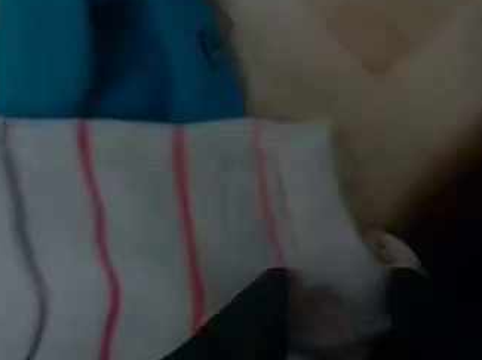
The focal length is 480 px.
From the camera's view, does the white striped sock at x=334, y=311 sit to the right or to the left of the teal sock at x=113, y=37?
[A] right
[B] left
[A] right
Regarding the picture, is the teal sock at x=113, y=37 down or up from the white striped sock at x=334, y=311?
[A] up
[B] down
[A] up
